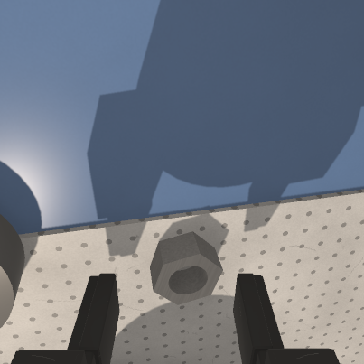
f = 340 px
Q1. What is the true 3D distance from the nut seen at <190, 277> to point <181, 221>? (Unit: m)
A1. About 0.028 meters

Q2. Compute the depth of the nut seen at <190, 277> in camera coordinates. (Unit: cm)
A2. About 15.0 centimeters

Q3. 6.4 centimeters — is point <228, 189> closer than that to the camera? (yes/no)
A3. No

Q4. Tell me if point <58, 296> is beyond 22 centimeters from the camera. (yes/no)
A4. No

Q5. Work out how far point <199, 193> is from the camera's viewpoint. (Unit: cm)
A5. About 13.6 centimeters

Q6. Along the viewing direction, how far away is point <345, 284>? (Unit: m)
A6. About 0.183 meters

